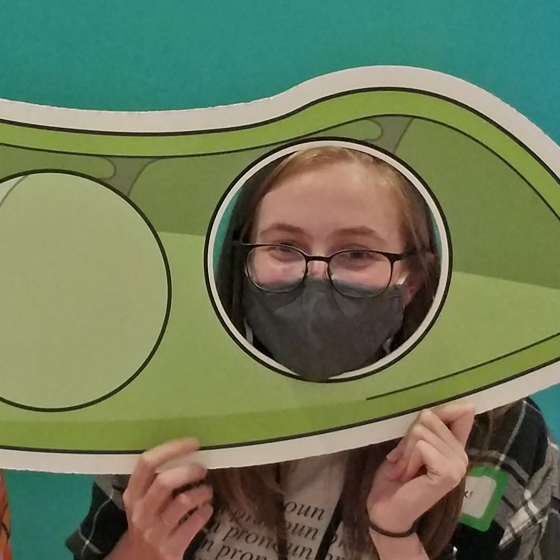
### Tell me the distance between the camera and the eyeglasses at (x=339, y=269).
97.1 centimetres.

### How far is the eyeglass frame at (x=327, y=265) from where the picture was taken?
97.0 centimetres.

### Could you estimate how far the spot at (x=399, y=382) is from the camera?
100.5 centimetres.

### From this vantage point, how far off is the black cloth face mask at (x=322, y=326)?
98.1 centimetres.

### Along the viewing direction, how far away is the spot at (x=73, y=132)?
98.9 centimetres.

